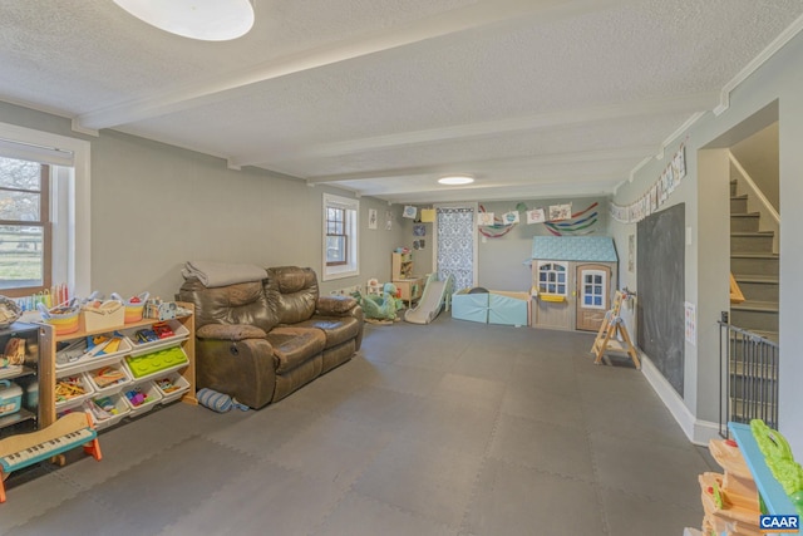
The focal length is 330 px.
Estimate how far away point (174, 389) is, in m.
2.894
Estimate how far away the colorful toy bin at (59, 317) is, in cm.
224.2
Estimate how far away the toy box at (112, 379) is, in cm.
246.5
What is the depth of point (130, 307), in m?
2.656
